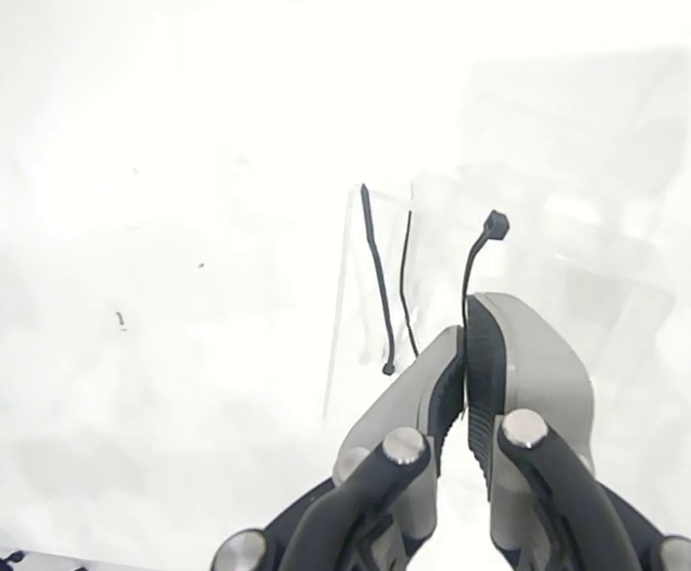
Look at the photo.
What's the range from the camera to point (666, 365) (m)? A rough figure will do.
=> 0.13 m
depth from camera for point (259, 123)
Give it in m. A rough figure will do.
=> 0.19 m
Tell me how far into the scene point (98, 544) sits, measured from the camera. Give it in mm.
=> 417 mm
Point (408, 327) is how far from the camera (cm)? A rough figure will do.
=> 19 cm
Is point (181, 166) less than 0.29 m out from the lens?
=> yes
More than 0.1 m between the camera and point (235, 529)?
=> yes
